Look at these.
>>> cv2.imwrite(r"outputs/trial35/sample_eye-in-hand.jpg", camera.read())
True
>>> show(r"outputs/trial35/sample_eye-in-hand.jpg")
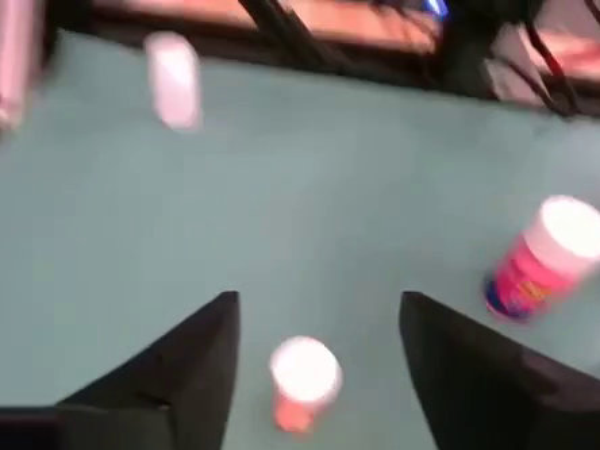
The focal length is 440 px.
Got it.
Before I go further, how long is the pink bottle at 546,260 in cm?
The longest visible dimension of the pink bottle at 546,260 is 7.9 centimeters.
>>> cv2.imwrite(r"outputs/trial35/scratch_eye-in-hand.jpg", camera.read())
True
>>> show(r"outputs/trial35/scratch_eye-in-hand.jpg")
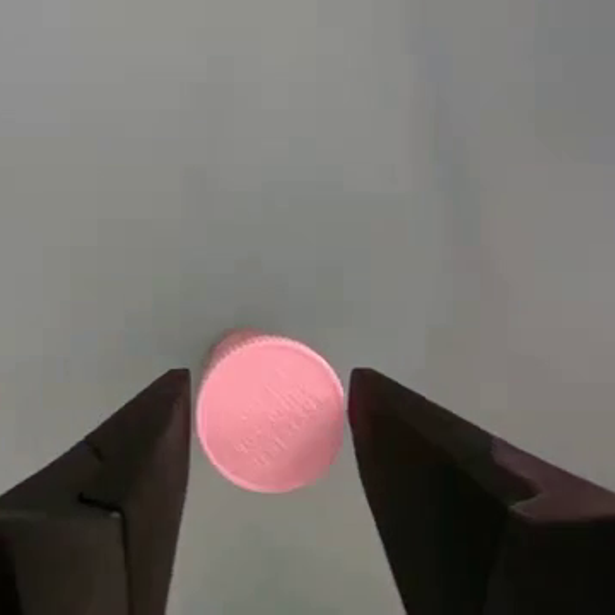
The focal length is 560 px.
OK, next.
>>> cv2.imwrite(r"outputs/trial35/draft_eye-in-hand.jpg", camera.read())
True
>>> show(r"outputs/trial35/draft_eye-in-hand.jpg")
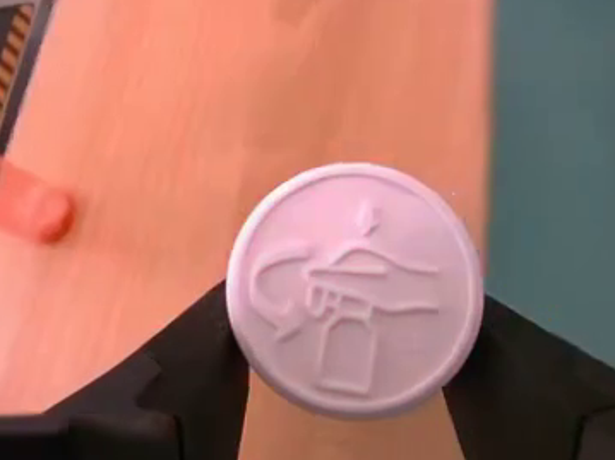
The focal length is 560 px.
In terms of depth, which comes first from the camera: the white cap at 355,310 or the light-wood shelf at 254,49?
Weighing the white cap at 355,310 against the light-wood shelf at 254,49 for camera distance, the nearer is the white cap.
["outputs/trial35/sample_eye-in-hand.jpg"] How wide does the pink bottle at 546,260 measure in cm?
A gripper closing on the pink bottle at 546,260 needs an opening of about 4.0 centimeters.
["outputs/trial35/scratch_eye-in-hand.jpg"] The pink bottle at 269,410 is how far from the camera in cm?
The distance from the camera to the pink bottle at 269,410 is 9.5 centimeters.
